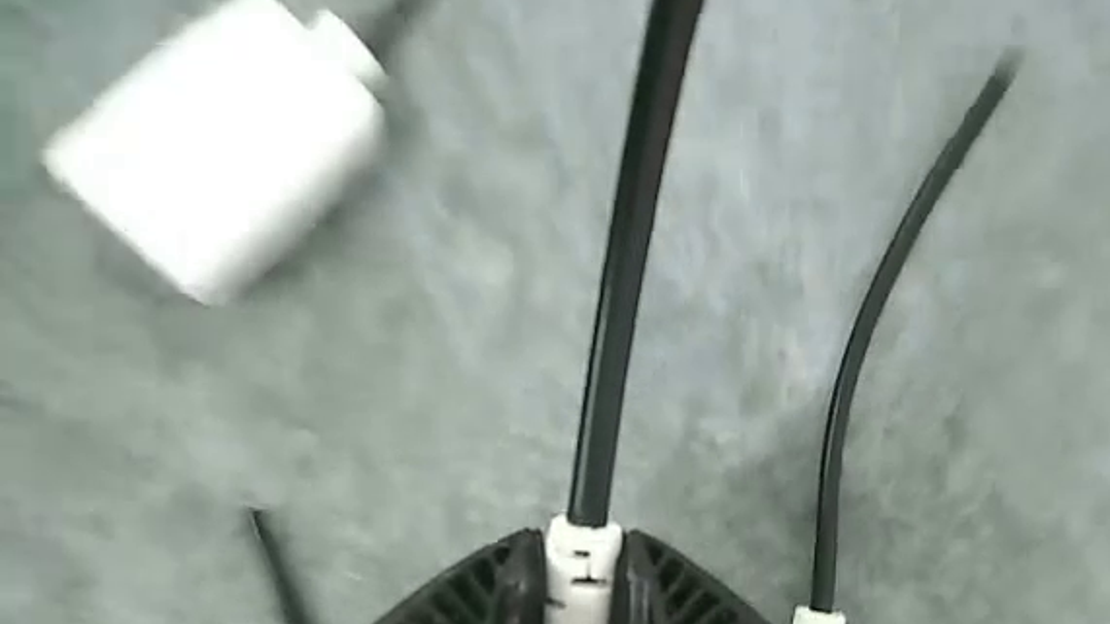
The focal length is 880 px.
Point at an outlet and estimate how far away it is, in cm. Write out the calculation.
Position in the image: (216, 137)
Edge pixels: (121, 240), (347, 26)
Span in pixels = sqrt((347 - 121)^2 + (240 - 26)^2) = 311 px
Actual span ≈ 6.3 cm
Distance = focal length * actual span / span in pixels = 880 * 6.3 / 311 = 17.8 cm
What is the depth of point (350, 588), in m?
0.195
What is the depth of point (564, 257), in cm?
19.9
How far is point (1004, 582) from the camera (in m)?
0.226
